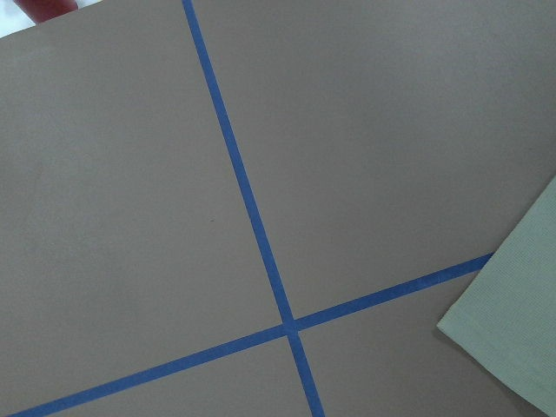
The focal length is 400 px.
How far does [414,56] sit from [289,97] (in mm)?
129

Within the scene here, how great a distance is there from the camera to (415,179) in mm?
367

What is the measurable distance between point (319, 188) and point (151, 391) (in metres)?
0.231

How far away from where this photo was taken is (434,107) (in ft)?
1.253

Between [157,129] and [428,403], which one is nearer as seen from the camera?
[428,403]

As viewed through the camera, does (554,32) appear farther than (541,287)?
Yes

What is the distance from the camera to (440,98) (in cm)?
38.3

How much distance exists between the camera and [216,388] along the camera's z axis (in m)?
0.342

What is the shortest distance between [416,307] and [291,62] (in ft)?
0.861

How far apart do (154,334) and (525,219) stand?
33.8 centimetres

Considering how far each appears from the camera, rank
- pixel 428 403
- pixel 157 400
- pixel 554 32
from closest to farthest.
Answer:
pixel 428 403 < pixel 157 400 < pixel 554 32

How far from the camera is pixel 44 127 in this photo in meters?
0.419

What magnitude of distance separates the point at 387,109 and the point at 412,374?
23.8 centimetres

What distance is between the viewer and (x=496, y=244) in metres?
0.348

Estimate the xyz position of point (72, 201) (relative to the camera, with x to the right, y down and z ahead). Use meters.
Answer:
(-0.202, -0.010, 0.396)

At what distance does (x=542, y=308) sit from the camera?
13.01 inches

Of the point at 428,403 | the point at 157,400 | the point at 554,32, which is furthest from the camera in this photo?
the point at 554,32

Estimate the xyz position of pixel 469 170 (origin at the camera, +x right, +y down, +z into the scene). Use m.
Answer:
(0.172, -0.036, 0.364)

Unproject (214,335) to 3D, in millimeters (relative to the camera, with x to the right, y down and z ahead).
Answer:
(-56, 109, 352)

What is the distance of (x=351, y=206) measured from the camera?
0.367 m

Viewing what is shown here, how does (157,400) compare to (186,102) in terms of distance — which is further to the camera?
(186,102)

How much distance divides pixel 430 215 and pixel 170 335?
0.253 meters

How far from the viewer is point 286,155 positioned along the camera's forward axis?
38.5 cm
